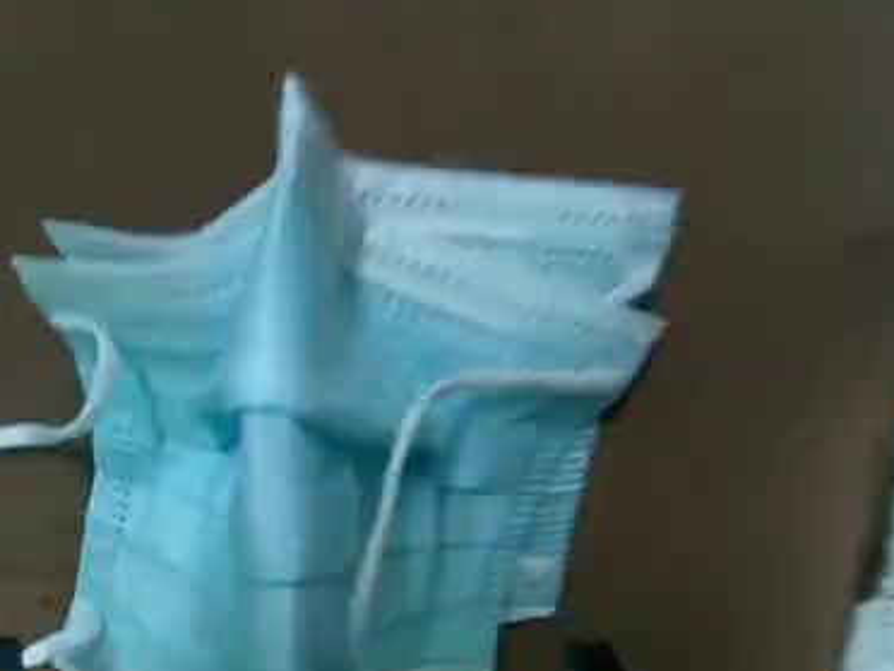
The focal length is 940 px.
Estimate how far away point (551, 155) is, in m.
0.15
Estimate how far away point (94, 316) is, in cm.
15.4
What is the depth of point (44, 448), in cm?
16.7
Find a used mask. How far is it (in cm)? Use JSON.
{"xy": [352, 378], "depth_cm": 15.1}
